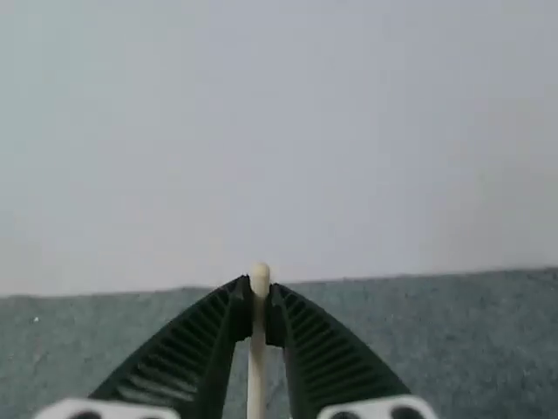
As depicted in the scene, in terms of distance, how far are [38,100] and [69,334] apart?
1.154 feet

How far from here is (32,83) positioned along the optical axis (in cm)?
43.4

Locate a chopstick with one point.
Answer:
[259,277]

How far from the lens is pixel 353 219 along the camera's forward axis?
46.4 centimetres

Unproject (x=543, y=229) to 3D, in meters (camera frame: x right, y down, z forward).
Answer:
(0.289, 0.027, 0.427)

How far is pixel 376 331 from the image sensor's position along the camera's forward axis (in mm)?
444

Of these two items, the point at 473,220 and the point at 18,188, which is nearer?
the point at 473,220

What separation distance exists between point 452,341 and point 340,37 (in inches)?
12.48

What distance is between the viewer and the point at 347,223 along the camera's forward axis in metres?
0.468

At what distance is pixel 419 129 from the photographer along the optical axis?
0.386 m

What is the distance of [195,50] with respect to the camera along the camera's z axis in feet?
1.246

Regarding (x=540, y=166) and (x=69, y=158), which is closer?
(x=540, y=166)

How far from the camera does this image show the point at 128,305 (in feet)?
2.007

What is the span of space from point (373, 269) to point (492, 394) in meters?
0.189

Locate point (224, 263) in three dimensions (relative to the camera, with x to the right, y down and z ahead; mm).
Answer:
(-69, 81, 545)

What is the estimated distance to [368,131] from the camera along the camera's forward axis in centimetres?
39.6

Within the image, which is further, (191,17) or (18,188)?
(18,188)

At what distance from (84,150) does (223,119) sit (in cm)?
18.5
